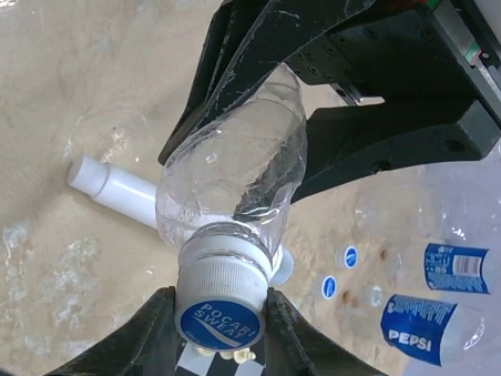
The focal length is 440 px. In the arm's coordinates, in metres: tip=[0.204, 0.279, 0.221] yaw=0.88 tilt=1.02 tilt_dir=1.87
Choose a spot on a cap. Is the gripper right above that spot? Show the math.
Cap: at (224, 271)
Where the gripper would land: (24, 253)
Offset right in the image ≈ -0.010 m, after correcting for the viewing angle (in raw pixels, the point is right of the landing spot)
Offset up in the image ≈ 0.012 m, after correcting for the viewing angle (in raw pixels, the point is below the landing spot)
Image right, in the arm's axes = (cos(yaw), sin(yaw)) = (cos(0.88), sin(0.88)) = (0.637, 0.771)
Image up, in the arm's axes = (-sin(yaw), cos(yaw)) = (-0.771, 0.637)
Move = offset right × image right + offset up × image up = -0.010 × (0.637, 0.771) + 0.012 × (-0.771, 0.637) = (-0.016, 0.000) m
Goal = tip + move = (0.204, 0.279) + (-0.016, 0.000) = (0.188, 0.279) m
Distance to move = √((-0.016)² + 0.000²) = 0.016 m
Lined up (within 0.02 m)? 0.016 < 0.02, so yes
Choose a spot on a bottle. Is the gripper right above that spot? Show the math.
Bottle: at (232, 179)
Where the gripper would land: (24, 253)
Offset right in the image ≈ 0.010 m
Offset up in the image ≈ 0.042 m
Image right, in the arm's axes = (cos(yaw), sin(yaw)) = (cos(0.88), sin(0.88)) = (0.637, 0.771)
Image up, in the arm's axes = (-sin(yaw), cos(yaw)) = (-0.771, 0.637)
Move = offset right × image right + offset up × image up = 0.010 × (0.637, 0.771) + 0.042 × (-0.771, 0.637) = (-0.026, 0.034) m
Goal = tip + move = (0.204, 0.279) + (-0.026, 0.034) = (0.178, 0.313) m
Distance to move = √((-0.026)² + 0.034²) = 0.043 m
Lined up (within 0.02 m)? 0.043 ≥ 0.02, so no
